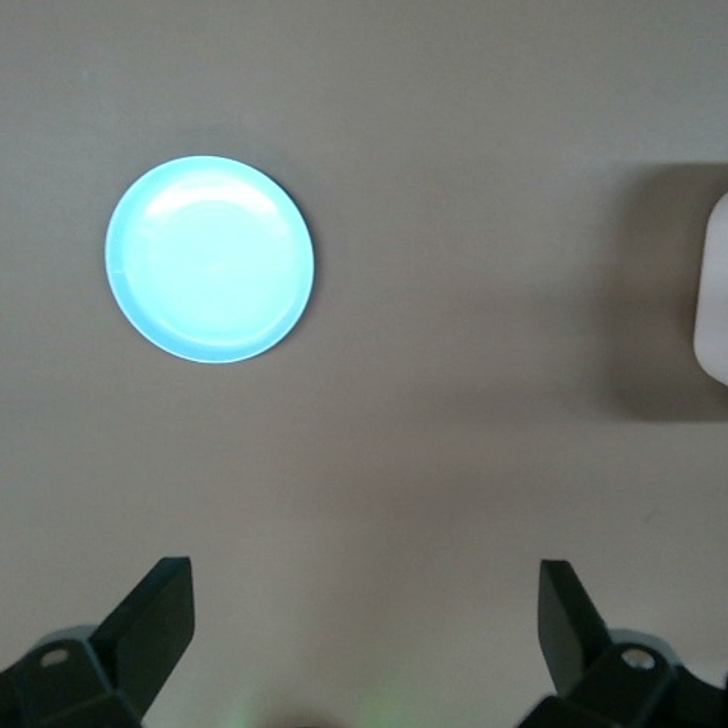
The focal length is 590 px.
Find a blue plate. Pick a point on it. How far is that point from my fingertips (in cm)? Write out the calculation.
Where the fingertips would meet: pixel (365, 592), depth ≈ 16.4 cm
Blue plate: pixel (210, 246), depth ≈ 53.8 cm
Ahead = object depth - fingertip depth = 53.8 - 16.4 = 37.4 cm
Right of the fingertips ≈ -16.6 cm
Down from the fingertips ≈ -17.6 cm
Straight-line distance = sqrt(ahead^2 + right^2 + down^2) = sqrt(37.4^2 + (-16.6)^2 + (-17.6)^2) = 44.5 cm
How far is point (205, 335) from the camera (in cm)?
55.7
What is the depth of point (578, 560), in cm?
64.4
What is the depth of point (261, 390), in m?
0.579
